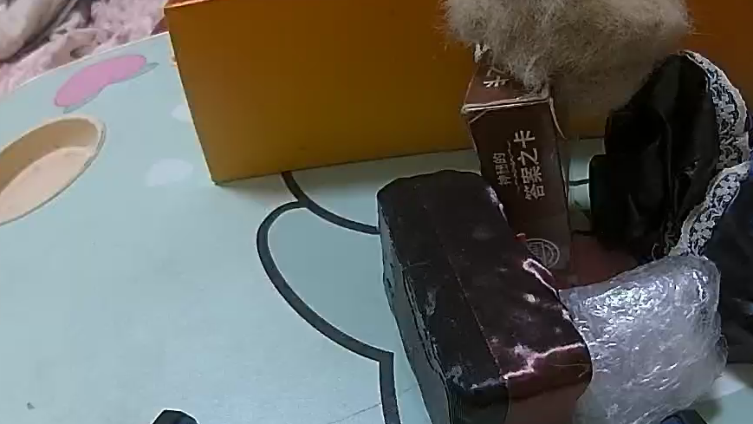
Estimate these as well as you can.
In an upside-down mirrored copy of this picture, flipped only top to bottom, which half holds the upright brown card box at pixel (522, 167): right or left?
right

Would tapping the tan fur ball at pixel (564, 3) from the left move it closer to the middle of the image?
no

